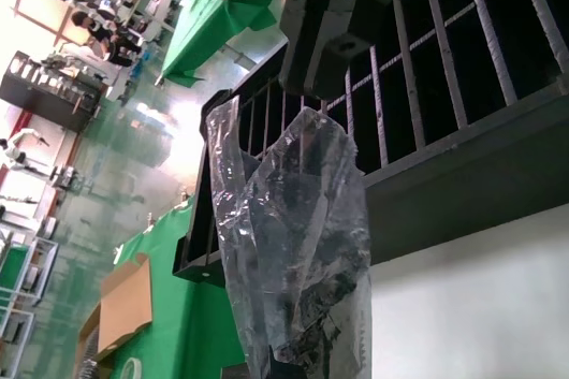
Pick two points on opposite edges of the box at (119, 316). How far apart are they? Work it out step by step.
Actual size ≈ 31.1 cm
Edges: (99, 362), (147, 257)
Size in pixels = √((147 − 99)² + (362 − 257)²) = 115 px
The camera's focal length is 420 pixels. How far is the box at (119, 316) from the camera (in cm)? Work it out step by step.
Depth = focal length × actual size / size in pixels = 420 × 31.1 / 115 = 113.6 cm
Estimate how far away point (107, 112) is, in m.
7.320
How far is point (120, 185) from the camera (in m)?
4.875
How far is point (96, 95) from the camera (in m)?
7.606
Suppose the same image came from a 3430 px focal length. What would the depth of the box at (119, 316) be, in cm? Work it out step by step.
Depth = focal length × actual size / size in pixels = 3430 × 31.1 / 115 = 927.6 cm
